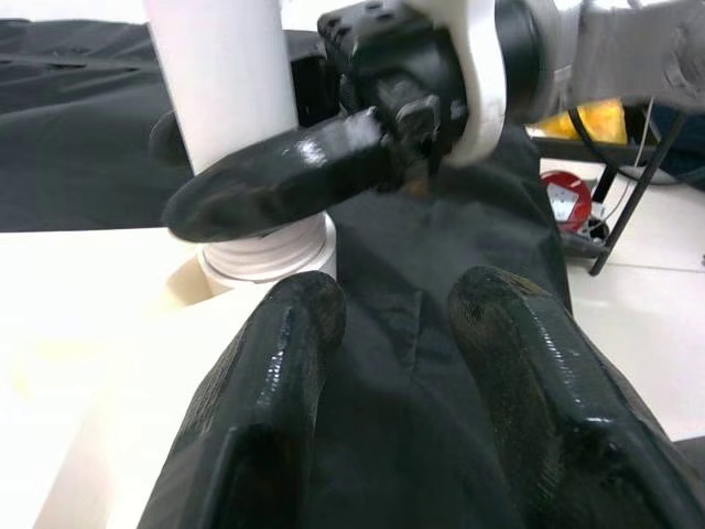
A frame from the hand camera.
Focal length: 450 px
1. distance from camera to the threaded collar seen at 264,259? Give it in m. Just the number.
0.154
2. Which one's nearer, the spot at pixel 495,228 or the spot at pixel 455,136?
spot at pixel 455,136
3. Which has more distance from the camera: the spot at pixel 544,423 or the spot at pixel 272,193?
spot at pixel 272,193
4. What is the depth value of the spot at pixel 489,208? Give it in m. Just the number.
0.259
5. Which has the larger distance to the camera, the spot at pixel 480,344 or the spot at pixel 584,231?
spot at pixel 584,231
6. If I drew a straight line from the threaded collar seen at 264,259 to the spot at pixel 455,136, how long would it be? Give it in m. Just the number.
0.075
7. Say how far the spot at pixel 480,344 is from the spot at pixel 495,228. Give it in m. Just the number.
0.176
8. Say how far the spot at pixel 584,231 is from the spot at pixel 544,423. Give it in m. Just the number.
1.006
